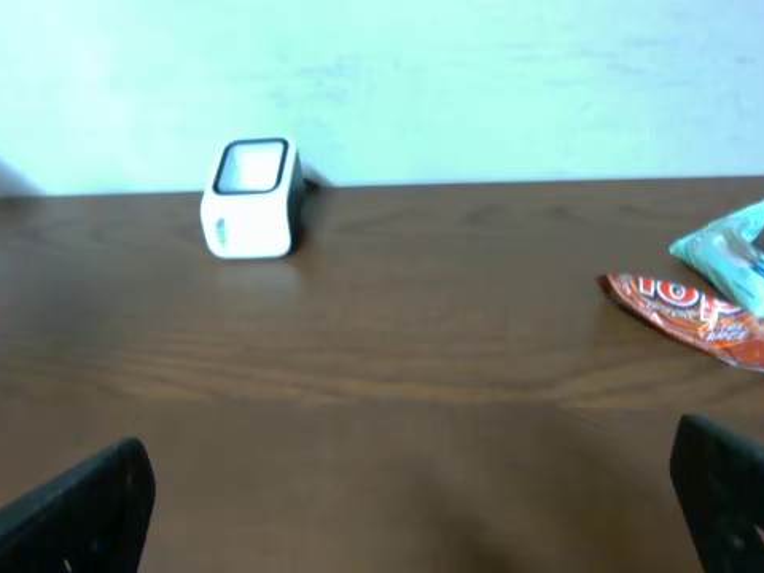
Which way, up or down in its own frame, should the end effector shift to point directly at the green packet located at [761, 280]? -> down
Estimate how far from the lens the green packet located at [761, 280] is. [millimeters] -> 390
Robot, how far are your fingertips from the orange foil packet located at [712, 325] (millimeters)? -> 368
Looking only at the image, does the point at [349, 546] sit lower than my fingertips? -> yes
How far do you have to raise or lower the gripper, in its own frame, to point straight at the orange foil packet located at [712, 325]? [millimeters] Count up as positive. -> -114
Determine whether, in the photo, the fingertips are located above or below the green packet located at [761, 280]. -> below
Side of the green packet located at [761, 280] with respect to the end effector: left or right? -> right
